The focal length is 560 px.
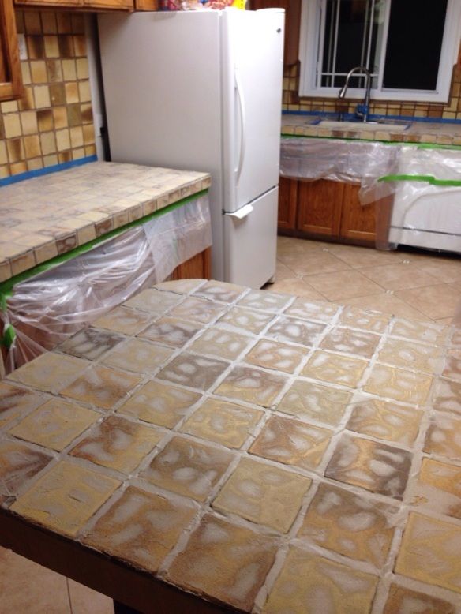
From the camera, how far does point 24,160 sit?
2.46 metres

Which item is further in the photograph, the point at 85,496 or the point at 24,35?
the point at 24,35

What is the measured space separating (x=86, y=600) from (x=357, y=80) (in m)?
3.96

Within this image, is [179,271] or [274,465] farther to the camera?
[179,271]

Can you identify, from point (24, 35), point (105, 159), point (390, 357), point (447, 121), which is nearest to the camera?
point (390, 357)

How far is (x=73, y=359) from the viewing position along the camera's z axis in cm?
112

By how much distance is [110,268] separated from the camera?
209 cm

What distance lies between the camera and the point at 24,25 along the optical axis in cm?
232

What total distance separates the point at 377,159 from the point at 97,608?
10.3 ft

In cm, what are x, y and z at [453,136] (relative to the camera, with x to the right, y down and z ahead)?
(138, -105, 347)

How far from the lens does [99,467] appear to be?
83 cm

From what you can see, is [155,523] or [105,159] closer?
[155,523]

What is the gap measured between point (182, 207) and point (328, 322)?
1389 mm

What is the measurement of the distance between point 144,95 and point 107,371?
1971mm

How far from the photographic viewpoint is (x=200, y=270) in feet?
9.12

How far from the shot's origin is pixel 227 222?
2773 mm

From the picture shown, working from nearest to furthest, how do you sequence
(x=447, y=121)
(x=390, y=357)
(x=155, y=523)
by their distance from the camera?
(x=155, y=523) < (x=390, y=357) < (x=447, y=121)

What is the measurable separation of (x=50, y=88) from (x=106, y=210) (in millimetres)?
858

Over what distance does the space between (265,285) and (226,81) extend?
136 cm

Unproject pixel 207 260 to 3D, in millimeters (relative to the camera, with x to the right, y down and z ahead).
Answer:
(-116, -231, 2801)

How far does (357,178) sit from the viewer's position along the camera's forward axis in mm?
3840

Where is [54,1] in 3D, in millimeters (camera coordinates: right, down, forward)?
(-636, -1107, 2027)

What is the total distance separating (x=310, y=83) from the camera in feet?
14.3
